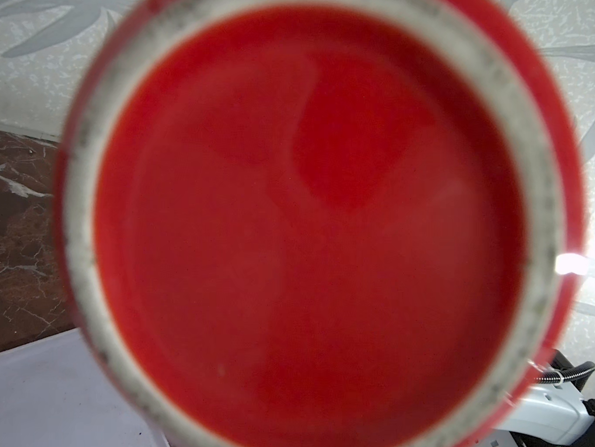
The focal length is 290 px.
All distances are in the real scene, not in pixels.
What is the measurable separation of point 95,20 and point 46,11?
58 mm

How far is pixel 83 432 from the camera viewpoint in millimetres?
306

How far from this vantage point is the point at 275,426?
0.064 metres

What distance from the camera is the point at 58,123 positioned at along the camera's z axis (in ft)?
1.712

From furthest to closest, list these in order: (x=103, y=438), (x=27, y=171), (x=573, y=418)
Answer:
(x=27, y=171) > (x=103, y=438) > (x=573, y=418)

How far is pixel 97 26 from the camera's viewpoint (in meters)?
0.448

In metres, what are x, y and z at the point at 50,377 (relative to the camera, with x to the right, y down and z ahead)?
(-0.264, 0.154, 0.311)

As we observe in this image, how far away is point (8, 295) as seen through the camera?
0.326 meters

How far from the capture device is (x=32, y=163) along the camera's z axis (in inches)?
17.52

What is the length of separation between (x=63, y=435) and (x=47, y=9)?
0.482 metres

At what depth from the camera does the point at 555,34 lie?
608 mm

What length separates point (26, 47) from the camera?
0.413 meters

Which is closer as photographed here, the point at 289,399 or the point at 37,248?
the point at 289,399

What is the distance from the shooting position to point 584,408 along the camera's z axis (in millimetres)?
289

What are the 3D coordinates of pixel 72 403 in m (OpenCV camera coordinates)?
(-0.243, 0.181, 0.313)

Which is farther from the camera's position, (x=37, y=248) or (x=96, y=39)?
(x=96, y=39)

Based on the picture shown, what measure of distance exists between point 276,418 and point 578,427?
38.8 centimetres

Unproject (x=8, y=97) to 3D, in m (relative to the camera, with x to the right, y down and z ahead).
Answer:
(-0.429, -0.174, 0.444)

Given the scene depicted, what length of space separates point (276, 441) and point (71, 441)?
361 millimetres

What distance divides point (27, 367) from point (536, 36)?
977 mm

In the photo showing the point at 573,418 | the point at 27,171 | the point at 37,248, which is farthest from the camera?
the point at 27,171

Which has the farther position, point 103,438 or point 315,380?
point 103,438

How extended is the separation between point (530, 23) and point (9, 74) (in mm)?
935
